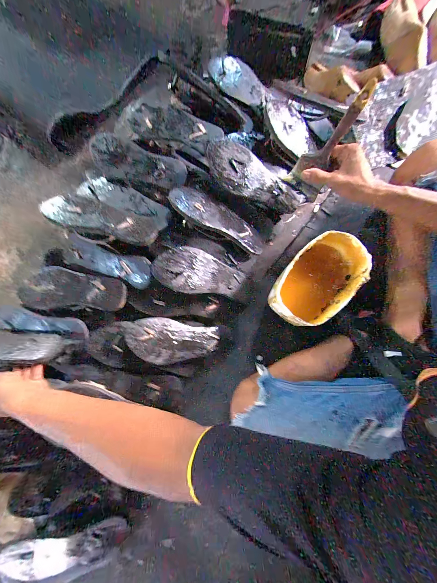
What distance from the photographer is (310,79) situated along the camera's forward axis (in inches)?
23.56

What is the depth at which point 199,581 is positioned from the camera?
1.535 ft

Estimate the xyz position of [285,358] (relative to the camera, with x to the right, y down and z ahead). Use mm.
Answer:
(150, 150, 478)

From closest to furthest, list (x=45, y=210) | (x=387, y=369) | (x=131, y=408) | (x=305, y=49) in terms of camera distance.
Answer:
(x=131, y=408), (x=387, y=369), (x=45, y=210), (x=305, y=49)

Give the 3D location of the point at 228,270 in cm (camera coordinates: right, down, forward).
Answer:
(2.3, -4.9, 49.7)

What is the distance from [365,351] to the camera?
42.8cm

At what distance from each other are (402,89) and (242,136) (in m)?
0.398

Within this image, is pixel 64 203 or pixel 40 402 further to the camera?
pixel 64 203

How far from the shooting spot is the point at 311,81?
59.8 cm

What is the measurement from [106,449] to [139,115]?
2.097ft

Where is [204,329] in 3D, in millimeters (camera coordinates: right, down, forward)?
(-33, 90, 505)

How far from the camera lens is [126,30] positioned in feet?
1.326

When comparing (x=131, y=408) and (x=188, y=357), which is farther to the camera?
(x=188, y=357)

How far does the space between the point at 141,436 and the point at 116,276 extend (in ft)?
1.088

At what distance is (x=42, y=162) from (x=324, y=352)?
104.5cm

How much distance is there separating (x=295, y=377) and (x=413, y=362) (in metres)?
0.203

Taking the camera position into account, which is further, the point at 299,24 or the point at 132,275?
the point at 299,24

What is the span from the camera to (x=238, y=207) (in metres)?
0.513

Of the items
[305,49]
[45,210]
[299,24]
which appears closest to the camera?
[45,210]

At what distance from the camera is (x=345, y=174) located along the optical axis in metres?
0.387

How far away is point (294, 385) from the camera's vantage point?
41.3cm

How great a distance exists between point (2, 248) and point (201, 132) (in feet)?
2.348

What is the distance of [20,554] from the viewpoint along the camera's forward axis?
42.0 centimetres
